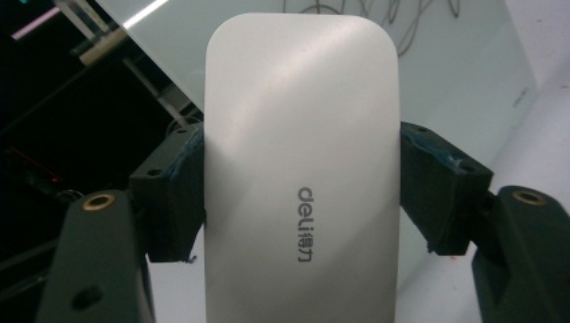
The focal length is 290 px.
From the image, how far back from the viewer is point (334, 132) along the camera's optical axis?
97 millimetres

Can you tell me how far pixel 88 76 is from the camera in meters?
0.907

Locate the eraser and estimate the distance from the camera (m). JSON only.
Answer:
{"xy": [300, 167], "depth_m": 0.096}

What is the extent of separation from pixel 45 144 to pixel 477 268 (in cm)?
194.4

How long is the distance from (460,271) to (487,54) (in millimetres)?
151

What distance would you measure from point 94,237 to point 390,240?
8.7 cm

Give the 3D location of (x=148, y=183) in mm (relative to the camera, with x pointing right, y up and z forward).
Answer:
(-34, -5, 71)

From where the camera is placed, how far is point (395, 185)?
9.9 centimetres

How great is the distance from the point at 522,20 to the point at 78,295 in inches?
16.30

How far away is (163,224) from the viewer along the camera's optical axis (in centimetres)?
7.5

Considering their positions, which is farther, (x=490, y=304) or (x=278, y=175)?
(x=278, y=175)

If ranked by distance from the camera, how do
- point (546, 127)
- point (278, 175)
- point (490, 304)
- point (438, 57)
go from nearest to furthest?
point (490, 304) → point (278, 175) → point (438, 57) → point (546, 127)

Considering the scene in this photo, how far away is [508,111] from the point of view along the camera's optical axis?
0.739 ft

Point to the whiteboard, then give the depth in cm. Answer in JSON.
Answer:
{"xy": [471, 74], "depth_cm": 20.1}

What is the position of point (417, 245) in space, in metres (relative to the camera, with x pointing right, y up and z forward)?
(0.090, -0.057, 0.198)

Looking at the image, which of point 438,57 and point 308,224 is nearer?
point 308,224

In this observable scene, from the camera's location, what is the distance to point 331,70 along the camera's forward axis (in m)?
0.097

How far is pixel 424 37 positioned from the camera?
0.179 metres

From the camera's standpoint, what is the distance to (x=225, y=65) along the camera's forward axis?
0.314ft
